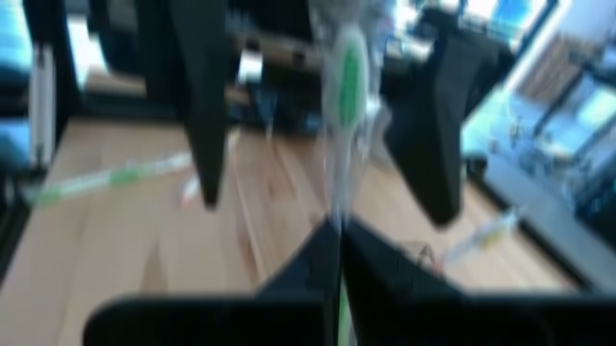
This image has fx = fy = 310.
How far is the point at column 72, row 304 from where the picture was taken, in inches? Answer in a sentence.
Looking through the camera, the point at column 72, row 304 is about 10.8 inches away.

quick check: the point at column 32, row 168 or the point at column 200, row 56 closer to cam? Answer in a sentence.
Weighing the point at column 32, row 168 against the point at column 200, row 56 for camera distance, the nearer is the point at column 200, row 56.

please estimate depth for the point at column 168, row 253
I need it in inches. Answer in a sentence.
In camera coordinates, the point at column 168, row 253 has a depth of 13.4 inches.

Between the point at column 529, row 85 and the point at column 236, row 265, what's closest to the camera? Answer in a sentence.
For the point at column 529, row 85 versus the point at column 236, row 265, closer to the camera is the point at column 236, row 265.

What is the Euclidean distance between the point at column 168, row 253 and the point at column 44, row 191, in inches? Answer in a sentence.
distance from the point at column 168, row 253 to the point at column 44, row 191 is roughly 6.3 inches

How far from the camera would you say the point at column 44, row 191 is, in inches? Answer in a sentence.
Measured from the camera, the point at column 44, row 191 is 13.7 inches away.

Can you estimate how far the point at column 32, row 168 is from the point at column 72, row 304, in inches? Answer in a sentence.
The straight-line distance between the point at column 72, row 304 and the point at column 32, row 168 is 8.0 inches.

